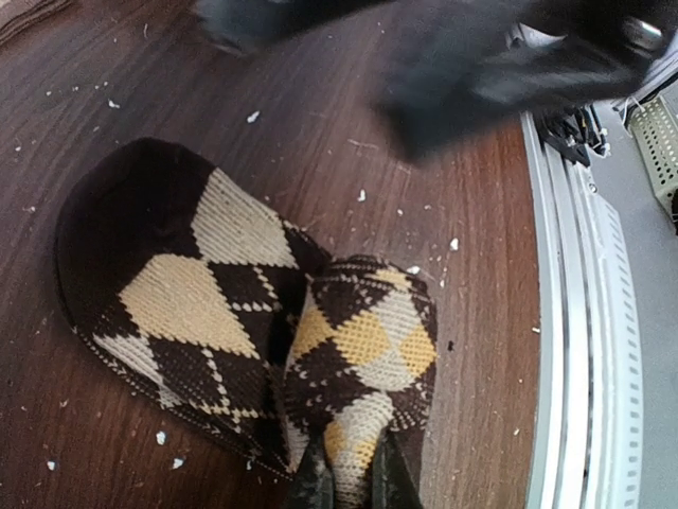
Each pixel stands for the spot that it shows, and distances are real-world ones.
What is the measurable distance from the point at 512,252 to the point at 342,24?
0.19 metres

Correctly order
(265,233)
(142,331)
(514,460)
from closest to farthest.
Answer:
1. (142,331)
2. (265,233)
3. (514,460)

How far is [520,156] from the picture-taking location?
0.24 metres

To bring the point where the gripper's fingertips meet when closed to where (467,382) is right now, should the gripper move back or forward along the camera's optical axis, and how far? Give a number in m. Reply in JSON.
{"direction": "forward", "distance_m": 0.052}

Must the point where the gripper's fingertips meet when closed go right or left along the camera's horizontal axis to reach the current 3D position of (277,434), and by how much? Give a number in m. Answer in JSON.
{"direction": "left", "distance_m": 0.021}

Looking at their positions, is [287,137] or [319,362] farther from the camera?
[287,137]

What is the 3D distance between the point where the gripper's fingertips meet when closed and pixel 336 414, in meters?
0.02

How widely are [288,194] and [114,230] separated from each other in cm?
7.4

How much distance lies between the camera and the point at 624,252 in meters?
0.26

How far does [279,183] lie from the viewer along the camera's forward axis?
14.6 cm

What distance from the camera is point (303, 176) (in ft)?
0.50

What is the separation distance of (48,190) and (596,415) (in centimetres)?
30.7

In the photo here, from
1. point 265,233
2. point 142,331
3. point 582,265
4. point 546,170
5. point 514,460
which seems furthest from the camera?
point 546,170

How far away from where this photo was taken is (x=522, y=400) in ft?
0.51

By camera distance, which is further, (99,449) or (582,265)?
(582,265)

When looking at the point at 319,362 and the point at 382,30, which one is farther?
the point at 382,30

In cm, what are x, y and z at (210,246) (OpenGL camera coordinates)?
(-4.2, 0.6, -10.2)

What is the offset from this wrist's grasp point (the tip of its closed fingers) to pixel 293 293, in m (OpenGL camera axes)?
(-0.018, 0.043, -0.017)

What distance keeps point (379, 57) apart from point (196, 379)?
8.75 inches

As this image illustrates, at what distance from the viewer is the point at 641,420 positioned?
18.8 centimetres

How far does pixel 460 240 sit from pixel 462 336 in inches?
1.98

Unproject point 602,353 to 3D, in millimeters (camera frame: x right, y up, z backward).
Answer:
(171, -60, -194)

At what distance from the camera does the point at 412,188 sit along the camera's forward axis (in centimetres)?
17.6

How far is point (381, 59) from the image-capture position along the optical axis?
214 millimetres

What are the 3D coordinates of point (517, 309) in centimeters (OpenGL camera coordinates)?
(9.0, -2.4, -17.5)

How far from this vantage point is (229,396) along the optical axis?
0.09m

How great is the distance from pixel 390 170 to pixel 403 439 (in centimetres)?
13.0
